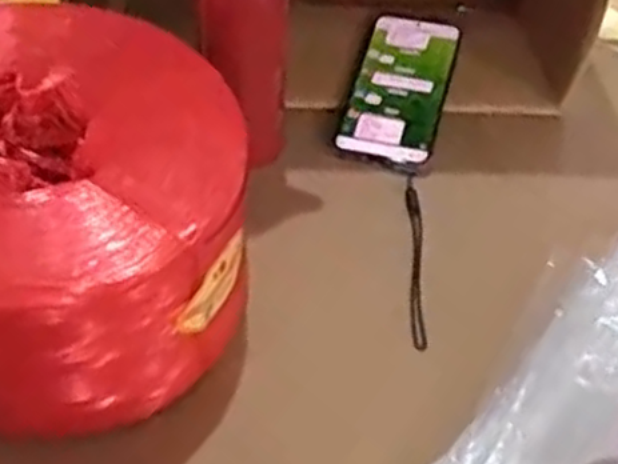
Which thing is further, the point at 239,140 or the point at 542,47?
the point at 542,47

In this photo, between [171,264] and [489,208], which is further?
[489,208]

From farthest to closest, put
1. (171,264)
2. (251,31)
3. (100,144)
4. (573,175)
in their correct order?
(573,175)
(251,31)
(100,144)
(171,264)

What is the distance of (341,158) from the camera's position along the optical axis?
2.357ft

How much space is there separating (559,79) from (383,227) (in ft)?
0.687

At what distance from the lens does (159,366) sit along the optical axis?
526 millimetres

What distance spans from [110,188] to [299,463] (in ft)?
0.631

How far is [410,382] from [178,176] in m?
0.193

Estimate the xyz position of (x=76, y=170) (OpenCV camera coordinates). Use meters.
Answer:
(-0.136, -0.036, 0.527)

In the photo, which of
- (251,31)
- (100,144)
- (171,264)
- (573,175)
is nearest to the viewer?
(171,264)

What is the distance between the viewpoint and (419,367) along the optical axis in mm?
584

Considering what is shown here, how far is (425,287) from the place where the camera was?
0.633 meters

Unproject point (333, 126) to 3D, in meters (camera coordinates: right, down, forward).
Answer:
(0.019, -0.086, 0.739)

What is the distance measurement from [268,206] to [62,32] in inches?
7.53

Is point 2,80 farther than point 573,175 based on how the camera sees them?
No

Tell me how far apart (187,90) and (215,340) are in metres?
0.155

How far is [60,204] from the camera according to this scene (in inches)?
19.65

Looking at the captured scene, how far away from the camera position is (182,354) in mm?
535

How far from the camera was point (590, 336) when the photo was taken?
58.8 cm

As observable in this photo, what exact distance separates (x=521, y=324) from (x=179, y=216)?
0.239m

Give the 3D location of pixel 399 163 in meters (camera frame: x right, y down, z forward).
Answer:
(0.070, -0.053, 0.716)

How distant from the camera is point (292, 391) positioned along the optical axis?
0.563 metres
